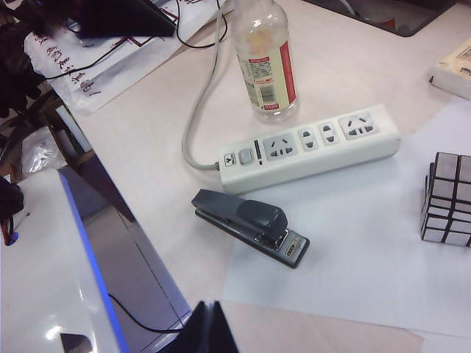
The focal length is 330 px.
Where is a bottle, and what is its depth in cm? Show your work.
Pixel: (260, 21)
Edge pixels: (239, 63), (289, 57)
Size in pixels = sqrt((289 - 239)^2 + (63 - 57)^2) = 50 px
Physical size ≈ 5.8 cm
Depth = focal length * physical size / size in pixels = 330 * 5.8 / 50 = 38.3 cm
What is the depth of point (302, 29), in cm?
56.5
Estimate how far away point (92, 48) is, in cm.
64.8
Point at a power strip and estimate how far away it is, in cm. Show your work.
Pixel: (363, 135)
Edge pixels: (220, 171), (396, 127)
Size in pixels = sqrt((396 - 220)^2 + (171 - 127)^2) = 181 px
Physical size ≈ 19.4 cm
Depth = focal length * physical size / size in pixels = 330 * 19.4 / 181 = 35.4 cm
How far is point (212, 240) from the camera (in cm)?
36.9
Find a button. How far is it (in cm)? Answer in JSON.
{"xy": [246, 157], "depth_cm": 37.9}
